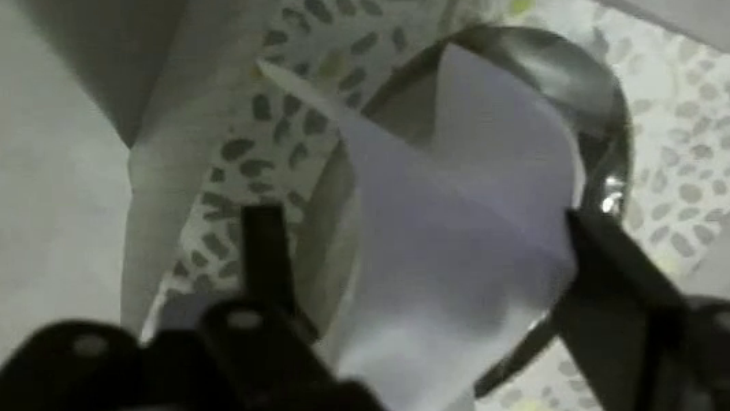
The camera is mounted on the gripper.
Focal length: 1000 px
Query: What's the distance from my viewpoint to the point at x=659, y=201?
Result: ~22.3 centimetres.
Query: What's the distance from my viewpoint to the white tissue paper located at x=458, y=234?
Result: ~16.7 centimetres.
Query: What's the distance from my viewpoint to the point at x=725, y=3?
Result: ~35.3 centimetres.
